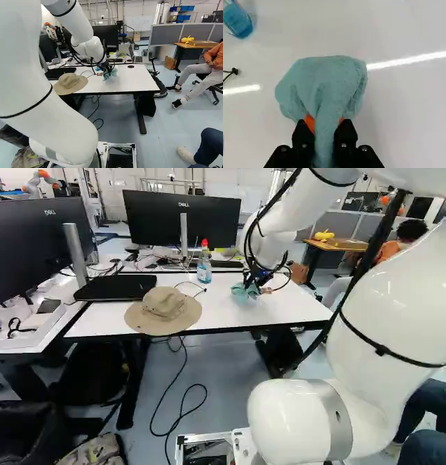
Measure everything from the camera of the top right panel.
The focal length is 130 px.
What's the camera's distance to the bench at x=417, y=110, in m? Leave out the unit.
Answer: 0.295
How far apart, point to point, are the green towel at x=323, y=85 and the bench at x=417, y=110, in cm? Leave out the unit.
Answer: 25.6
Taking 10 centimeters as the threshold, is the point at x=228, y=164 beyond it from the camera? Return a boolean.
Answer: True
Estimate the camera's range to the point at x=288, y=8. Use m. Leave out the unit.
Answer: 0.384
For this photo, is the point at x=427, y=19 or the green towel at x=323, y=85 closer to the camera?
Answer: green towel at x=323, y=85
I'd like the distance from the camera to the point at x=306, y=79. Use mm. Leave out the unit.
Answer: 142
